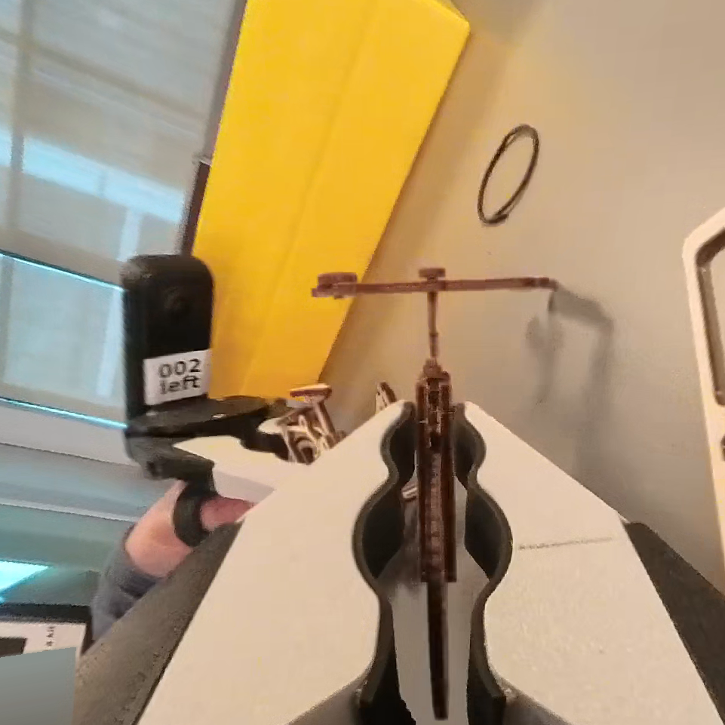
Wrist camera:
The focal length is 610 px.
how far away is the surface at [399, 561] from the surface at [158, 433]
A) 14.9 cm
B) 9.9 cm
A

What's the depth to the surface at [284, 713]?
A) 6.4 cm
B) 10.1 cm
A

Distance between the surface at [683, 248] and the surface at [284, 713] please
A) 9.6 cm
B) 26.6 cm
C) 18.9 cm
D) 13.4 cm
D

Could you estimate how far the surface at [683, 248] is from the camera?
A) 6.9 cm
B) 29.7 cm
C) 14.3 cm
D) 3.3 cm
C

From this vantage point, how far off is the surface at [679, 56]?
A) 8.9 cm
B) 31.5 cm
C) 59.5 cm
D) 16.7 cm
D

